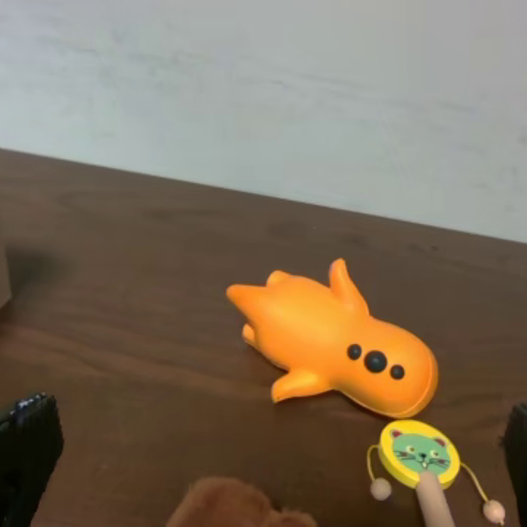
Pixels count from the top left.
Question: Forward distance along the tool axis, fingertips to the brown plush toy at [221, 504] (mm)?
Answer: Roughly 60 millimeters ahead of the tips.

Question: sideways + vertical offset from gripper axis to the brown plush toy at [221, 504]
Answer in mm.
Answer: Move the gripper 23 millimeters to the left and 96 millimeters down.

